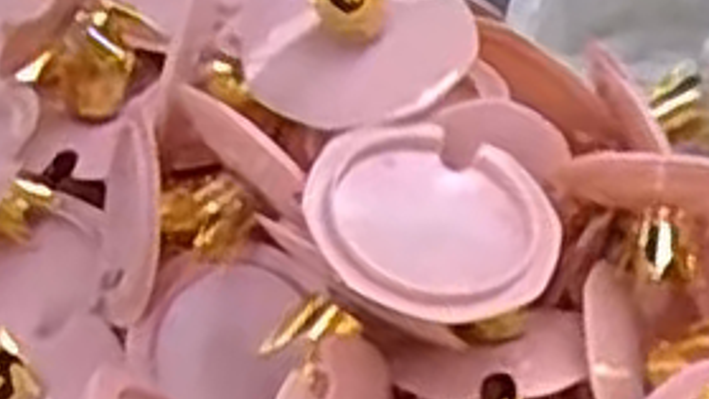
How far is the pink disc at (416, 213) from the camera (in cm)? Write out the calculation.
Edges: (305, 224), (562, 226)
Physical span: about 7.7 cm
Span in pixels = sqrt((562 - 305)^2 + (226 - 224)^2) = 257 px
Focal length: about 1570 px
Depth = focal length * physical span / span in pixels = 1570 * 7.7 / 257 = 47.0 cm
